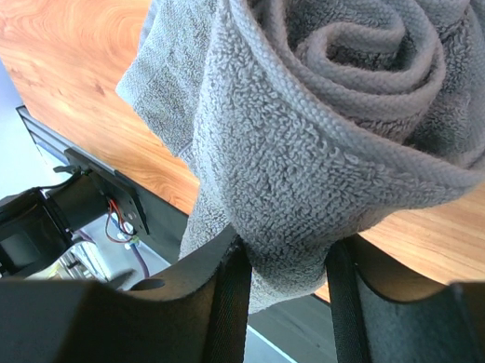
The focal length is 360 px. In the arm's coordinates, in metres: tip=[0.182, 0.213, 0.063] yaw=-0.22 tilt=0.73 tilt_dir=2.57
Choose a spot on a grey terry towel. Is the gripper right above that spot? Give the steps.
Grey terry towel: pixel (329, 82)
Going straight down, the gripper lands at: (356, 160)
Gap right in the image: about 0.025 m (measured in the arm's xy plane; from this camera angle, the point appears left of the landing spot)
Gap up in the image: about 0.069 m
Image right, in the arm's axes = (cos(yaw), sin(yaw)) = (cos(-0.22), sin(-0.22)) = (0.976, -0.218)
Image up, in the arm's axes = (-sin(yaw), cos(yaw)) = (0.218, 0.976)
Move = gap right * image right + gap up * image up = 0.025 * (0.976, -0.218) + 0.069 * (0.218, 0.976) = (0.039, 0.062) m
New position = tip + move = (0.182, 0.213) + (0.039, 0.062) = (0.221, 0.275) m
Distance to move = sqrt(0.039^2 + 0.062^2) = 0.073 m
Lined up (within 0.02 m)? 0.073 >= 0.02, so no
